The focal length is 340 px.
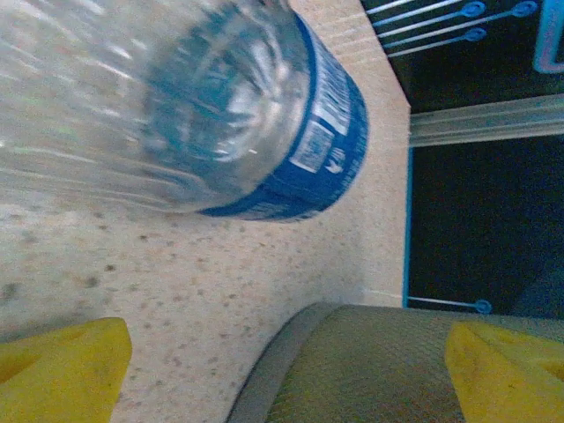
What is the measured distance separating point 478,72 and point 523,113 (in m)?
0.10

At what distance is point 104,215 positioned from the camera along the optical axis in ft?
0.34

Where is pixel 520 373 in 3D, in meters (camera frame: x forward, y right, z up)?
(0.065, 0.045, -0.031)

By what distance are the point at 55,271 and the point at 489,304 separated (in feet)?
1.64

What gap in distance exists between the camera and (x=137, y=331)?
0.367ft

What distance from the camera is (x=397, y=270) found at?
0.41m

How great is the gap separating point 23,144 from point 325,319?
0.16 metres

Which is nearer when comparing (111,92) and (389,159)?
(111,92)

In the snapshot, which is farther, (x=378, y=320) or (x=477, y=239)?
(x=477, y=239)

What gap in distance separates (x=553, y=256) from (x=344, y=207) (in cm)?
33.3

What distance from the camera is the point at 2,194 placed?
81 millimetres

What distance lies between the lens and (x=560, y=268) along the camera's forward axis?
0.42 metres

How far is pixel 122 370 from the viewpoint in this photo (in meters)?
0.09

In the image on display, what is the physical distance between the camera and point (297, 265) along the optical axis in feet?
0.67

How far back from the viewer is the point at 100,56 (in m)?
0.10

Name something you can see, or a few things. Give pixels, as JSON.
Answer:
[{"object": "blue label", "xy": [331, 132]}]

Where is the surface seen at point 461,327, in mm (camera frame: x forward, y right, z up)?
(86, 45, -29)

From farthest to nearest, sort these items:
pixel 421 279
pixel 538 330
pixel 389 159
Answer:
pixel 421 279 → pixel 389 159 → pixel 538 330
